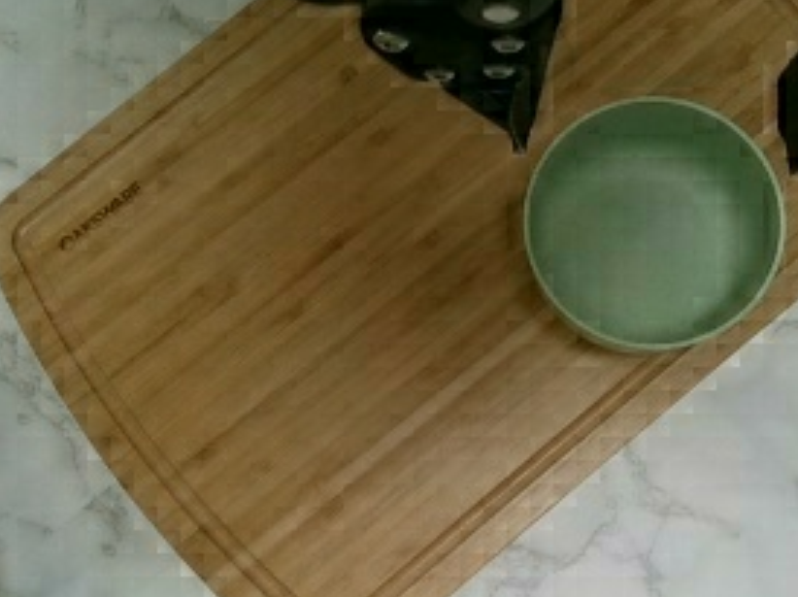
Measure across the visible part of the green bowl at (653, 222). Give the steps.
True size: about 11.6 cm
Opposite edges: (597, 109), (710, 336)
Size in the image = sqrt((710 - 597)^2 + (336 - 109)^2) = 254 px
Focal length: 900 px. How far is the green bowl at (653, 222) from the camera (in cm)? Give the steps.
Depth = focal length * true size / size in the image = 900 * 11.6 / 254 = 41.1 cm
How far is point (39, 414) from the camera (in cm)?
45.6
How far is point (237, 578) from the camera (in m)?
0.43
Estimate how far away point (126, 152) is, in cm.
46.8
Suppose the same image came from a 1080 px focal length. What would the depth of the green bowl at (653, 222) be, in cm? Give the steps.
Depth = focal length * true size / size in the image = 1080 * 11.6 / 254 = 49.3 cm
